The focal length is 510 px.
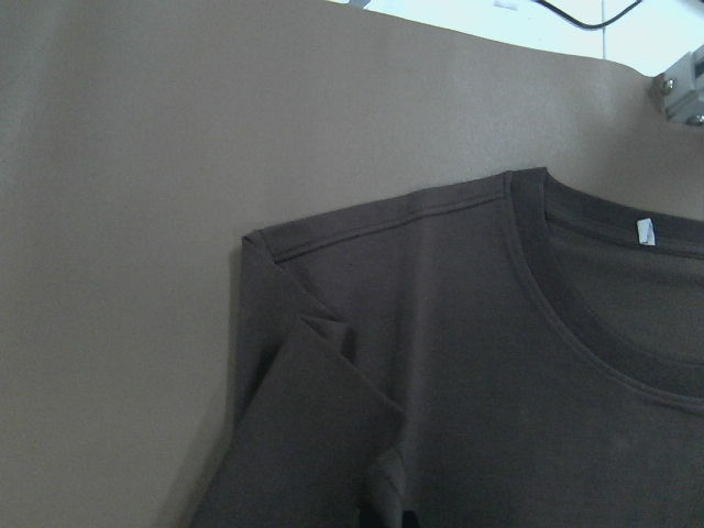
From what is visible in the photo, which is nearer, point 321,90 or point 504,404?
point 504,404

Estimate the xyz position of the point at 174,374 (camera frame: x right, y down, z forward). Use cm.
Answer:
(-7.7, 4.6, 22.0)

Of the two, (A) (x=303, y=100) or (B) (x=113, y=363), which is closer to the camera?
(B) (x=113, y=363)

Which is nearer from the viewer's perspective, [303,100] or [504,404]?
[504,404]

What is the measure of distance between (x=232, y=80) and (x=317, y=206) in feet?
0.260

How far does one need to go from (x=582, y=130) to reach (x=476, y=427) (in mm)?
177

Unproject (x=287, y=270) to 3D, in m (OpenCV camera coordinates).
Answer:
(-0.031, 0.001, 0.241)

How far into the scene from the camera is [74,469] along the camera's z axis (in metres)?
0.204

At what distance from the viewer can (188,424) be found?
216 mm

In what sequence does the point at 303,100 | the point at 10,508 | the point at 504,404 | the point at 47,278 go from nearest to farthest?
the point at 10,508, the point at 47,278, the point at 504,404, the point at 303,100

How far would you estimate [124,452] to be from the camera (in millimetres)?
209

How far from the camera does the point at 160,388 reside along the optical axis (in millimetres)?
218

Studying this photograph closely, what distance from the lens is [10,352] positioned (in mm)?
211

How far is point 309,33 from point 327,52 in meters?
0.014

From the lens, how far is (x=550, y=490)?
0.234m

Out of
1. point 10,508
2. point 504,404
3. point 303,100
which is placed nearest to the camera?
point 10,508

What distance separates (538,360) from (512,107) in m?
0.140

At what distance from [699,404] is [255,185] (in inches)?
9.80

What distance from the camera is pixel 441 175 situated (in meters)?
0.268

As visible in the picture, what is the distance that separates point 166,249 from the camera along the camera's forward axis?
234mm

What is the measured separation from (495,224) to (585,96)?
0.104 m

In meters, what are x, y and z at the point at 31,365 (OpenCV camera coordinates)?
(-0.133, 0.041, 0.211)

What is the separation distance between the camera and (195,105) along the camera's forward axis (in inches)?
10.03
